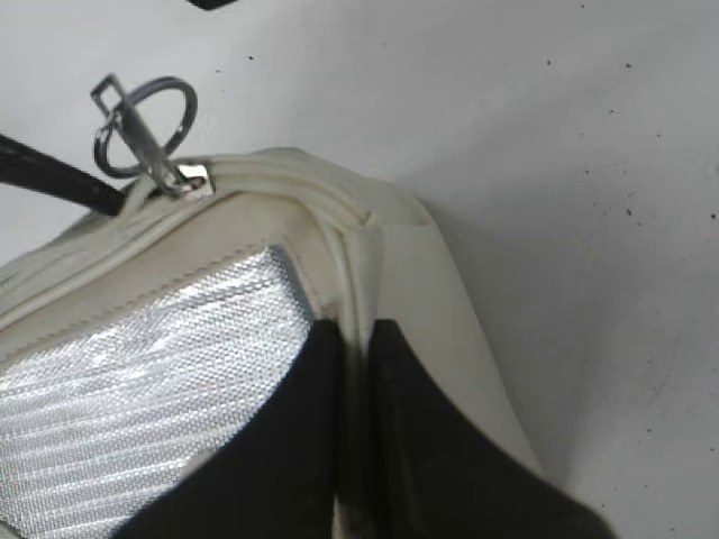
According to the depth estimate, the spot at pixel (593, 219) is 0.235 metres from the camera.
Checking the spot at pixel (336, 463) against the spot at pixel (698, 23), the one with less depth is the spot at pixel (336, 463).
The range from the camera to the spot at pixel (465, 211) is 0.248 metres.
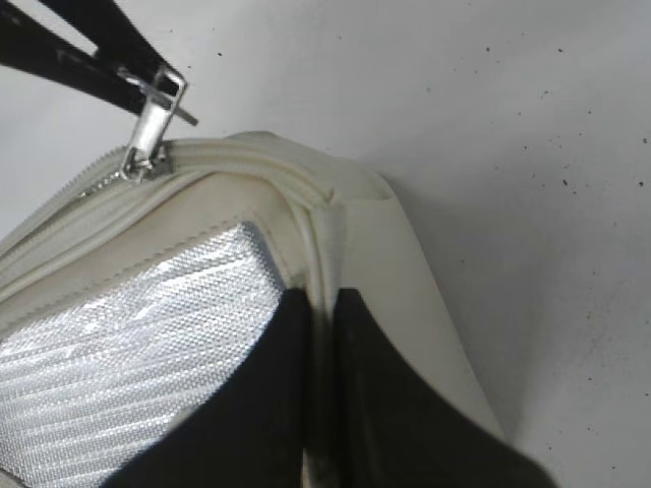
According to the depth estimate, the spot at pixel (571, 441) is 0.236 metres from the camera.
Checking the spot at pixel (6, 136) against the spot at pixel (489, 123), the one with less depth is the spot at pixel (489, 123).
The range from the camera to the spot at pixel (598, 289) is 0.230 metres.
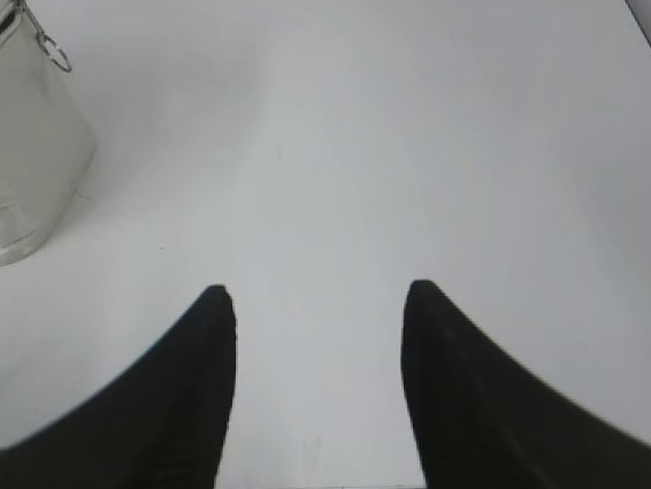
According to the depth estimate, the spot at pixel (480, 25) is 0.517 metres from the camera.
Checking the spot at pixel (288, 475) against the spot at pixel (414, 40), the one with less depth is the spot at pixel (288, 475).
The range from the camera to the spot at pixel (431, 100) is 0.470 metres.
